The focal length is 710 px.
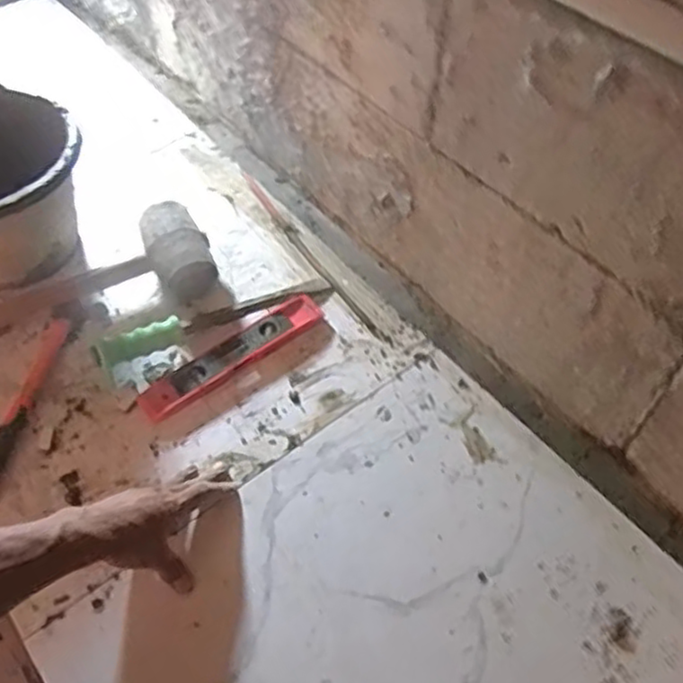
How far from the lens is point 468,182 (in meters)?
0.673

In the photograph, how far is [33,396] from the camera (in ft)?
2.460

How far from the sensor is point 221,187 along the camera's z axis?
971 millimetres

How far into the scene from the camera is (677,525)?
67.1 cm

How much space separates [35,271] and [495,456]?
57.7cm

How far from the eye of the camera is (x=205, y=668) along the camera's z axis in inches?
24.09

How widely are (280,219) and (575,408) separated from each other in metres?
0.441

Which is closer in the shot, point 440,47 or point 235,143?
point 440,47

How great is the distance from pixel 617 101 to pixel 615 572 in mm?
416

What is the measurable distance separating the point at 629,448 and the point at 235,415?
0.395 metres

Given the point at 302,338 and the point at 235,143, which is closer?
the point at 302,338

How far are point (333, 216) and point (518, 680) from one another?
0.575 m

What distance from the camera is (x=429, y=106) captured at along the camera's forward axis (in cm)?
66.1

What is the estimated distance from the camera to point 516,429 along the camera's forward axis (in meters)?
0.751

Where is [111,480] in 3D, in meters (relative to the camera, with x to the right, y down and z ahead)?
(-0.230, 0.139, 0.713)

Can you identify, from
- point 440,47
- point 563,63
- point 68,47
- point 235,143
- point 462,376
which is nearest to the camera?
point 563,63

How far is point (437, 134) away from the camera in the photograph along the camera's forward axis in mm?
674

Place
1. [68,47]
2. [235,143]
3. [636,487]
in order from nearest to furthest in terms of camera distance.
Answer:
[636,487] < [235,143] < [68,47]

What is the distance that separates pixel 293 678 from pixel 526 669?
0.654 ft

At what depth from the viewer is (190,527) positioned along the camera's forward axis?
2.257ft

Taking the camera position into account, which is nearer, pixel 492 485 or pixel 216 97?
pixel 492 485

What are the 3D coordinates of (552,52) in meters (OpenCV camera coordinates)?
(0.153, -0.209, 0.515)

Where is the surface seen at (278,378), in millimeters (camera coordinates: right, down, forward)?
(-70, 41, 782)
